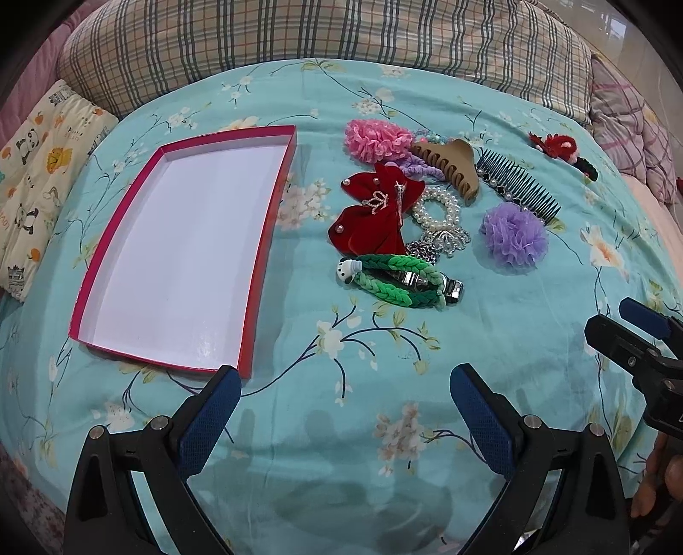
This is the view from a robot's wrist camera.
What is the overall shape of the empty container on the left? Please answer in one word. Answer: Rectangular
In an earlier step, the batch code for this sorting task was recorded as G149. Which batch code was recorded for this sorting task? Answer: The recorded batch code was G149.
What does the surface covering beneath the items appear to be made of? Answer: The covering appears to be made of woven fabric.
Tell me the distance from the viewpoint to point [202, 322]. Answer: Approximately 0.180 m
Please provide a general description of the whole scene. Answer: An assortment of hair accessories lies on a light blue floral cover, beside an empty white tray with a red rim. Several cushions or pillows surround the area, and dark gripper jaws are visible at the lower edge of the view.
